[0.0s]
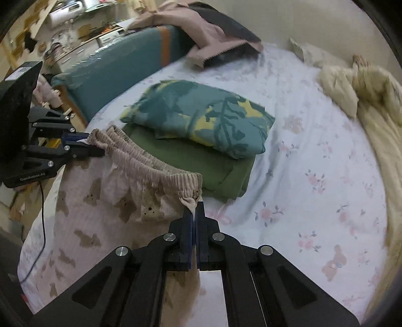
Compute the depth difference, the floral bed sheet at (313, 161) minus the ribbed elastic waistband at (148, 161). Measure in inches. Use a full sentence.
Behind the ribbed elastic waistband at (148, 161), at a greater camera distance, sits the floral bed sheet at (313, 161), by 3.6 inches.
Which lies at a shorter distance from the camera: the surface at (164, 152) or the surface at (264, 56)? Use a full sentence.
Comparing how far the surface at (164, 152) and the surface at (264, 56) are from the camera, the nearer is the surface at (164, 152).
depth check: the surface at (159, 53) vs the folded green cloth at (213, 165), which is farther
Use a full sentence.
Of the pair the surface at (159, 53) and the folded green cloth at (213, 165), the one farther out is the surface at (159, 53).
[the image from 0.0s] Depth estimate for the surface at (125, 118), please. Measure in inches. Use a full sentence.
The surface at (125, 118) appears at a camera distance of 12.5 inches.
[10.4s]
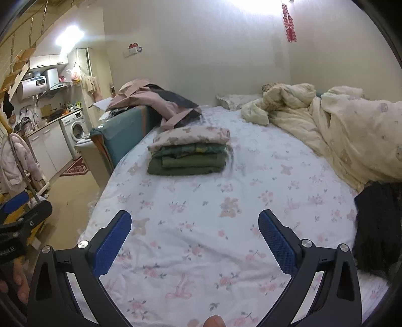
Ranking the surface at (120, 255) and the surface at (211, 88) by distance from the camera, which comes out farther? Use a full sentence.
In this photo, of the surface at (120, 255) and the surface at (211, 88), the more distant one is the surface at (211, 88).
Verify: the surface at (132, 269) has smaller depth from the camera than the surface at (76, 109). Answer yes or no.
yes
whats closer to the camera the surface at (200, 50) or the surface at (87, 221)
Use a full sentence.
Of the surface at (200, 50) and the surface at (87, 221), the one in front from the camera's view is the surface at (87, 221).
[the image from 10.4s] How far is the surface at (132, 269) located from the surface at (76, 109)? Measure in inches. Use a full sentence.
As the crow flies, the surface at (132, 269) to the surface at (76, 109) is 120.7 inches.
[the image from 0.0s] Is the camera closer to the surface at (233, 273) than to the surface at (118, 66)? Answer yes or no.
yes
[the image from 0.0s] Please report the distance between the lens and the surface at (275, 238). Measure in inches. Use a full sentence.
The surface at (275, 238) appears at a camera distance of 8.3 inches.
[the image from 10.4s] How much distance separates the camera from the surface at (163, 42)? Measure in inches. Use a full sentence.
The surface at (163, 42) is at a depth of 48.7 inches.
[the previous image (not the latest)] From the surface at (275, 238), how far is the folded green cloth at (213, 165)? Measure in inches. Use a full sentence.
Taking depth into account, the surface at (275, 238) and the folded green cloth at (213, 165) are 6.5 inches apart.
